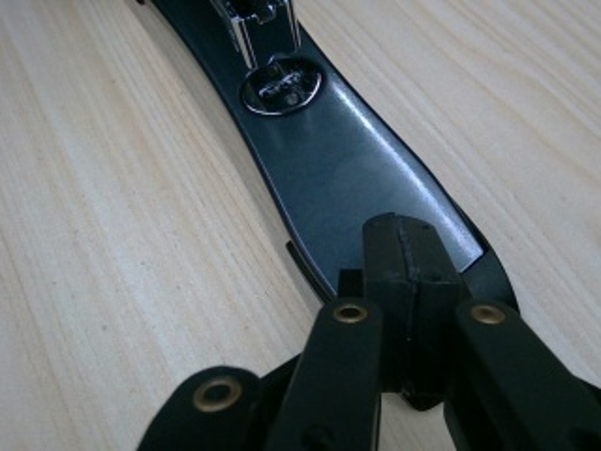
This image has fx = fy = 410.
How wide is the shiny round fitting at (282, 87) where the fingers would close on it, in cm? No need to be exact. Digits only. 3
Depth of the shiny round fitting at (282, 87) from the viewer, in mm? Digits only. 136
